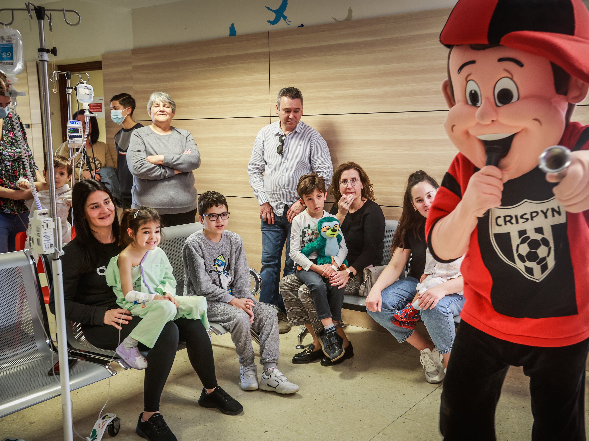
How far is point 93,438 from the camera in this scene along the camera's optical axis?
6.83 feet

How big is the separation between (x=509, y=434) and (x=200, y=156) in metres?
2.90

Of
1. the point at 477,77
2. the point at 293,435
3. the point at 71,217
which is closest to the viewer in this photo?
the point at 477,77

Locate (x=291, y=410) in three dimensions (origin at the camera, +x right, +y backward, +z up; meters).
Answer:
(-0.01, -2.46, -0.92)

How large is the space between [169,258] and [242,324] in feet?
2.04

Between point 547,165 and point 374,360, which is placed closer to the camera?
point 547,165

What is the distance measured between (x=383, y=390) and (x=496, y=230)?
1645 millimetres

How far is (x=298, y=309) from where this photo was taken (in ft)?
9.99

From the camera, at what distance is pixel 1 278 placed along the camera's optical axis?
7.09 feet

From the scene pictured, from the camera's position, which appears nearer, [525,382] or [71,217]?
[525,382]

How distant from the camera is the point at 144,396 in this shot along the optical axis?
2249 millimetres

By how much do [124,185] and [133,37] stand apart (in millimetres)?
1486

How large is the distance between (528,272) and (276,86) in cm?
302

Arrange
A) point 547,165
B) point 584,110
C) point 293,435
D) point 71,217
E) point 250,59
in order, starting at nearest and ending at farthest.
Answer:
point 547,165 < point 293,435 < point 584,110 < point 71,217 < point 250,59

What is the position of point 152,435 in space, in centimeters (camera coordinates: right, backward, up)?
(-60, -216, -91)

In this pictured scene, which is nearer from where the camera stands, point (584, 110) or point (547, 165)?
point (547, 165)

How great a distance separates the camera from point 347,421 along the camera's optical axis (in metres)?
2.33

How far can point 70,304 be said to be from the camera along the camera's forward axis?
228 cm

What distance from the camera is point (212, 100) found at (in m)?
4.30

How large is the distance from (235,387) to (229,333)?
725 millimetres

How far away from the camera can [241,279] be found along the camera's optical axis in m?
2.82

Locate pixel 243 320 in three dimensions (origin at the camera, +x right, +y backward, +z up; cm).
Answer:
(-26, -263, -51)

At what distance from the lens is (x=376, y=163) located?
11.4ft
